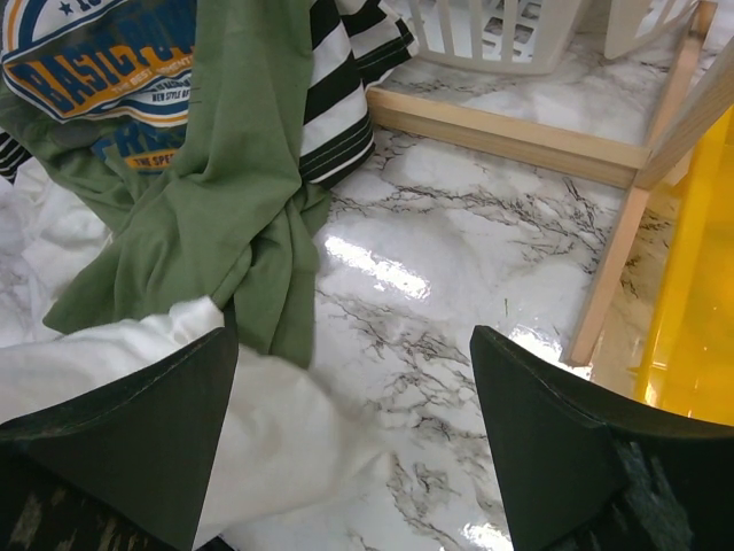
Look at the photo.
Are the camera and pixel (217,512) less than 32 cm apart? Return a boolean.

True

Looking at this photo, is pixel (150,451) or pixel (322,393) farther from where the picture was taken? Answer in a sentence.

Pixel (322,393) is farther.

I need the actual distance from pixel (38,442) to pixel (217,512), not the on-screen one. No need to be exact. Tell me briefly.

Straight line: 22 cm.

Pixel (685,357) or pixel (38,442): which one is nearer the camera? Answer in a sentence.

Pixel (38,442) is closer.

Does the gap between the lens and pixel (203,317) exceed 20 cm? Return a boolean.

True

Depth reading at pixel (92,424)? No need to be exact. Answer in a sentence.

Its depth is about 7 cm.

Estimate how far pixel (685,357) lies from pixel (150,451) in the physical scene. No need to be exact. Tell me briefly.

Around 32 cm.

